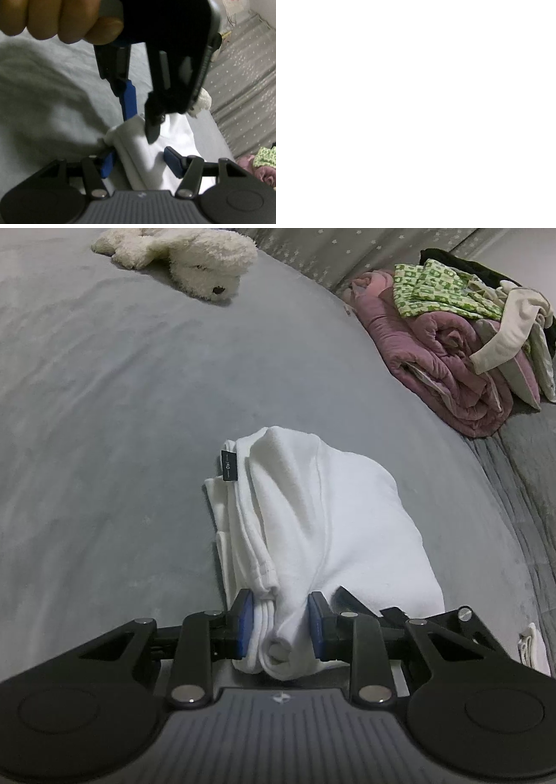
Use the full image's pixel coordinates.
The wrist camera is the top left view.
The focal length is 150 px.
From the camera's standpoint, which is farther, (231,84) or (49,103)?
(231,84)

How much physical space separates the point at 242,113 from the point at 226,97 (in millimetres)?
420

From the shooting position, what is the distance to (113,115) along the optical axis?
19.0 cm

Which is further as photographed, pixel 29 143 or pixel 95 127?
pixel 95 127

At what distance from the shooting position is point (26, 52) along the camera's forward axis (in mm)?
118

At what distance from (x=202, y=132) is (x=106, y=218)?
0.610 m

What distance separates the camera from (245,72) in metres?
2.050

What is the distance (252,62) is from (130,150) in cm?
300.2

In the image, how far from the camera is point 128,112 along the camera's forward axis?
6.20 inches

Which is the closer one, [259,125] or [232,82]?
[259,125]

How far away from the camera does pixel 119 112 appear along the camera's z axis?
0.201 m

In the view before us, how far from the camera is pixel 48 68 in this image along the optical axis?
137mm

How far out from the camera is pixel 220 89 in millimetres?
2345

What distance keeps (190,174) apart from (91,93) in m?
0.150

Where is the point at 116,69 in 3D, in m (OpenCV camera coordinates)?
(-0.021, -0.041, 0.132)

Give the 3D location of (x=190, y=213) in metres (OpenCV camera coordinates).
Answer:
(0.019, 0.038, 0.041)

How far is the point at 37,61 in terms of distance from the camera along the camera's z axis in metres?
0.127
